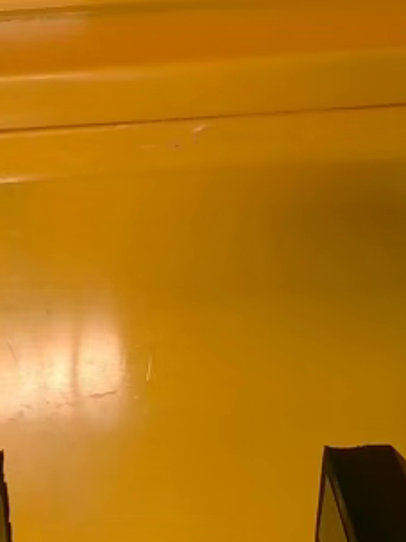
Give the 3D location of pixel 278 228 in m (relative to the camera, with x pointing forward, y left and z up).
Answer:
(0.271, -0.028, 0.017)

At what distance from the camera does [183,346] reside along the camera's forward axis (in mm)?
296

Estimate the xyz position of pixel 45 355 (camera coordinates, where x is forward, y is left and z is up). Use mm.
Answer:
(295, 64, -33)

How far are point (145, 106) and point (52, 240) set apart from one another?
0.343 feet

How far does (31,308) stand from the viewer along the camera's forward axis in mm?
283

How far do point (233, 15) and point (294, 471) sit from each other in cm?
20.8

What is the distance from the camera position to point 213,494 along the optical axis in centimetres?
33.9

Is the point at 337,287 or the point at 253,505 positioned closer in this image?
the point at 337,287

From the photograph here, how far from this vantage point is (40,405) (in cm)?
30.8

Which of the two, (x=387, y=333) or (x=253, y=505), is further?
(x=253, y=505)

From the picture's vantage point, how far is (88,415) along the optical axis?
0.31 metres

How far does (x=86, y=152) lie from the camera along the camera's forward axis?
0.603 feet

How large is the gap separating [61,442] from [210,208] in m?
0.13

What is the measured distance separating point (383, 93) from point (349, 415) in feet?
0.58

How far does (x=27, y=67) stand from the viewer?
0.584 feet

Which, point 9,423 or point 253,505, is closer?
point 9,423

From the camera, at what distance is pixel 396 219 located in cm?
27.2
